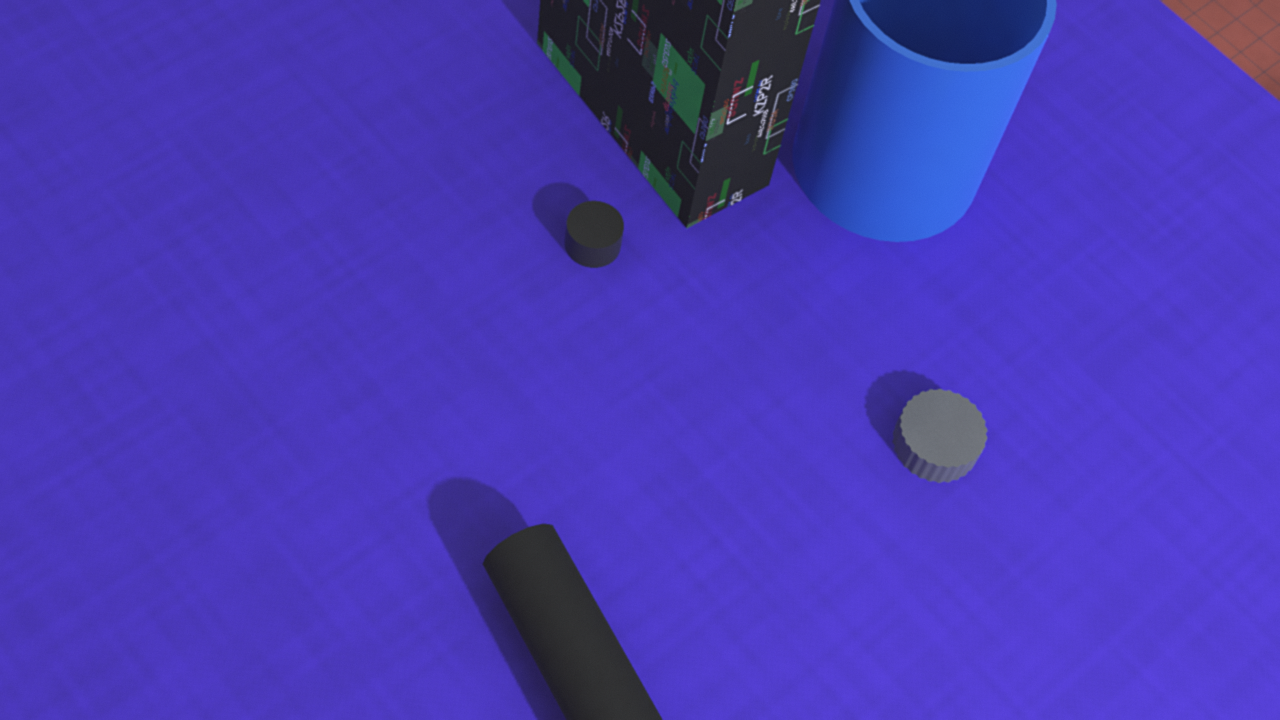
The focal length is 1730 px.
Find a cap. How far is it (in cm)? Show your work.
Location: (939, 435)
Opposite edges: (916, 474), (962, 397)
Apparent size = √((962 − 916)² + (474 − 397)²) = 90 px
Real size ≈ 3.1 cm
Distance from the camera = focal length × real size / apparent size = 1730 × 3.1 / 90 = 59.6 cm
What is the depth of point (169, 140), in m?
0.608
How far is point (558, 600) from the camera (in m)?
0.509
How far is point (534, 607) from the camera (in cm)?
50.9
